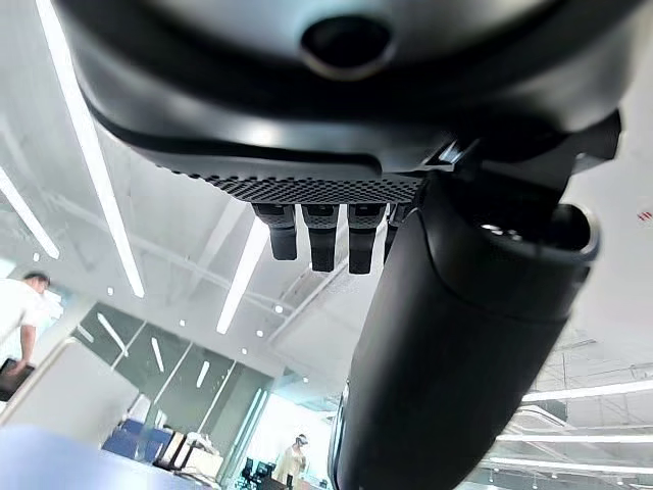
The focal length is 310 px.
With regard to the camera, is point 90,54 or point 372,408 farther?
point 372,408

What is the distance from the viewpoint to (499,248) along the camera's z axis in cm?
5.2

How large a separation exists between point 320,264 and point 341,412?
12.1 centimetres

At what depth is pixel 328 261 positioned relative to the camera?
193 mm

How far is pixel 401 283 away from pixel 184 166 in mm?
50

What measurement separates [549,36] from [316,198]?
6.2 cm

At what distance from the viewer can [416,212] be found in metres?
0.062

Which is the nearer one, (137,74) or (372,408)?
(137,74)

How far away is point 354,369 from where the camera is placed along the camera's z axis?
0.252 feet

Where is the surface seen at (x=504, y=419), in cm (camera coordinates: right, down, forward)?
(3.3, 3.3, 6.2)

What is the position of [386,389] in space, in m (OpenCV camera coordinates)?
(0.009, 0.027, 0.063)

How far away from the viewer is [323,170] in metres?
0.066

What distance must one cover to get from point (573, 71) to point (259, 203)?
91 mm

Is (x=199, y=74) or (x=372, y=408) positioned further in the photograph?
(x=372, y=408)

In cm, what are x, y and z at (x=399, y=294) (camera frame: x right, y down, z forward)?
(1.2, 0.8, 6.6)

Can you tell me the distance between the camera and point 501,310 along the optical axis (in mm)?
51

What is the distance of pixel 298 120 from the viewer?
0.051 metres

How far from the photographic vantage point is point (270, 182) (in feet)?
0.251

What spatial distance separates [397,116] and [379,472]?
7.6cm

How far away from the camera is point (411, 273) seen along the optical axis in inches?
2.48

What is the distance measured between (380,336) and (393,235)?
4.9cm
